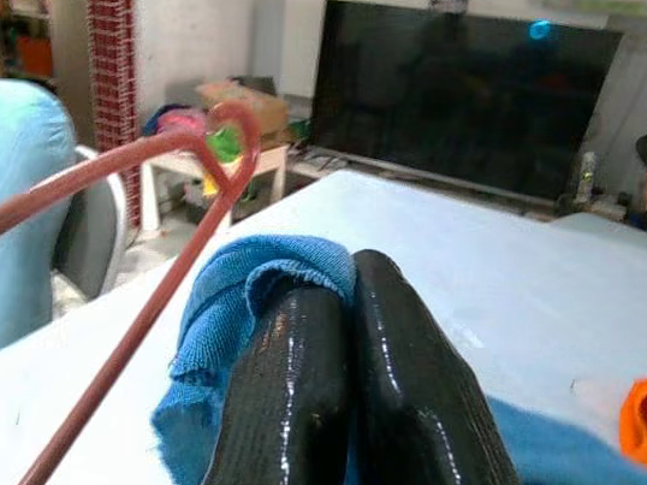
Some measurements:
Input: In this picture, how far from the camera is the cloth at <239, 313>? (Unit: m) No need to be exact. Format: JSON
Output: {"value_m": 0.09}
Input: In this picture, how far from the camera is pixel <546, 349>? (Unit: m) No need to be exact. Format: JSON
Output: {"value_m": 0.41}
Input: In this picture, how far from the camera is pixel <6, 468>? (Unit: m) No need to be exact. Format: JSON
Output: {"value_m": 0.24}
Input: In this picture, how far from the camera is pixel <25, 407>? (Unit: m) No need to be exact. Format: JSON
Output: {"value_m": 0.28}
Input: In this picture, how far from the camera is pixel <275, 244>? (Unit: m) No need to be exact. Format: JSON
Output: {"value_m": 0.08}
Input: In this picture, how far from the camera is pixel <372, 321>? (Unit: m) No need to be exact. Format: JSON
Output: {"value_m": 0.07}
